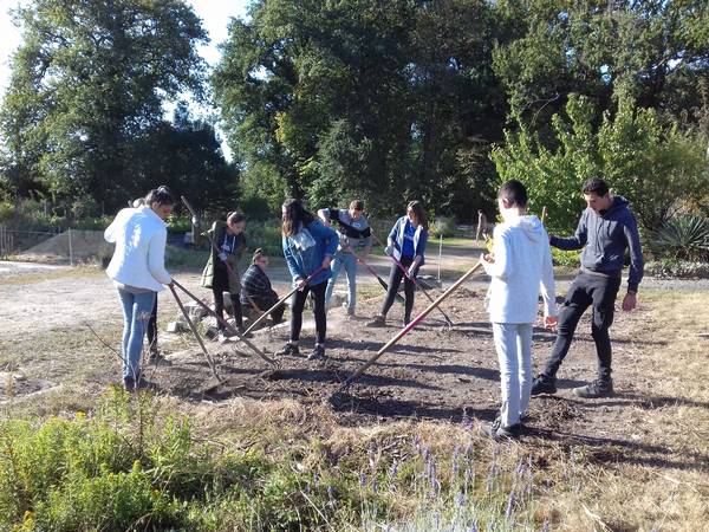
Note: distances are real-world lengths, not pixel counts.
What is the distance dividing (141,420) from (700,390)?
453cm

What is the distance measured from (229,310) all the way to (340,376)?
3.69m

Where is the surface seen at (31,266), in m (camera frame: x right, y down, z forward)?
(-9.50, 0.02, 18.75)

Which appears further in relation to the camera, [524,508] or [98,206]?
[98,206]

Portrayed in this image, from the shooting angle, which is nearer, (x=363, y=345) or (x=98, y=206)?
(x=363, y=345)

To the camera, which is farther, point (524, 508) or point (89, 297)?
point (89, 297)

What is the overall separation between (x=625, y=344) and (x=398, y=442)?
170 inches

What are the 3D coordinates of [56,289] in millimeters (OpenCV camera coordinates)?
(-6507, 503, 13906)

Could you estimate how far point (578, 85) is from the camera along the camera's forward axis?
2706 cm

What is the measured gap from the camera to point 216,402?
5.06 meters

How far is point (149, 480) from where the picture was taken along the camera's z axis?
332cm

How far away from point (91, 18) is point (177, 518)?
91.5 ft

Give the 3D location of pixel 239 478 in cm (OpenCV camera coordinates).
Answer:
(-64, 117, 353)

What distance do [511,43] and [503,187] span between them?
90.1 feet

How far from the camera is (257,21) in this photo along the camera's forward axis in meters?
33.5

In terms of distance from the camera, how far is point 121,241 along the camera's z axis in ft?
17.3

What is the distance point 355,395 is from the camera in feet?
17.1

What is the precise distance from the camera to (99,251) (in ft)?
65.5

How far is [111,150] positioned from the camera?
26406 mm

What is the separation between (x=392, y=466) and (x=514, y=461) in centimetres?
78

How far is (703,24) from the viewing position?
2284cm

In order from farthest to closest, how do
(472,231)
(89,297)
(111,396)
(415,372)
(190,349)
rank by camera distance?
(472,231), (89,297), (190,349), (415,372), (111,396)

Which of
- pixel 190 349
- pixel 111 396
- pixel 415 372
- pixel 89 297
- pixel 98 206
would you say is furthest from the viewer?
pixel 98 206
